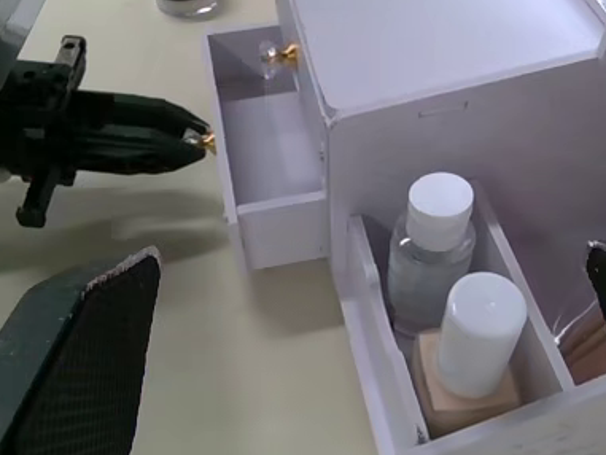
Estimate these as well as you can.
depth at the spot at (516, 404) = 22.5 cm
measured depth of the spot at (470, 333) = 21.0 cm
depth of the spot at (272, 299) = 34.0 cm
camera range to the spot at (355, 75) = 26.0 cm
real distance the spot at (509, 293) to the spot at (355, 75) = 11.2 cm
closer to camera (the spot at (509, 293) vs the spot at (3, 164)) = The spot at (509, 293)
